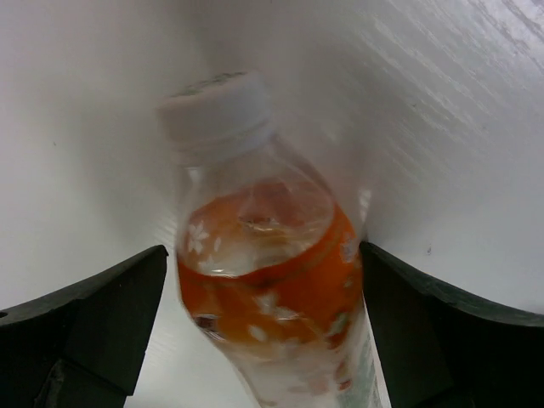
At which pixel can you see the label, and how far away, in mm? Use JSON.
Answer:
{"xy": [272, 289], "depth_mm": 108}

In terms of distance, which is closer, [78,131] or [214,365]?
[78,131]

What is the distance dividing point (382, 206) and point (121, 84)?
0.369ft

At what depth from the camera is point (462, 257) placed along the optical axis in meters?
0.14

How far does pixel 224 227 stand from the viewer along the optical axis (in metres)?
0.12

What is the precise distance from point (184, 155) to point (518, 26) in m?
0.12

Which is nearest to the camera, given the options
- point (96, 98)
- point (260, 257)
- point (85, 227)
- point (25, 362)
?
point (25, 362)

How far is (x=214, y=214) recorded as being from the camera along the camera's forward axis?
11.9cm

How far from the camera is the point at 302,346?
117mm

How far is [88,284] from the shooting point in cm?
9.7

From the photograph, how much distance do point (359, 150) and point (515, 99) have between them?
0.05m

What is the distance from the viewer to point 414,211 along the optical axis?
0.445ft

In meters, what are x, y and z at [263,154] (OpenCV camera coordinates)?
(-0.004, -0.020, 0.126)

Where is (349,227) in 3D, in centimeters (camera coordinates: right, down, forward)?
(3.1, 0.8, 13.6)

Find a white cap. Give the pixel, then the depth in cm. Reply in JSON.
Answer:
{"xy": [217, 115], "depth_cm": 12.0}

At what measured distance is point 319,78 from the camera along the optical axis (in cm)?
11.2

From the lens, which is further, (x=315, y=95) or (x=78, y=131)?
(x=78, y=131)

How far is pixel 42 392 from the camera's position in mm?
70

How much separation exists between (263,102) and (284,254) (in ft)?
0.18
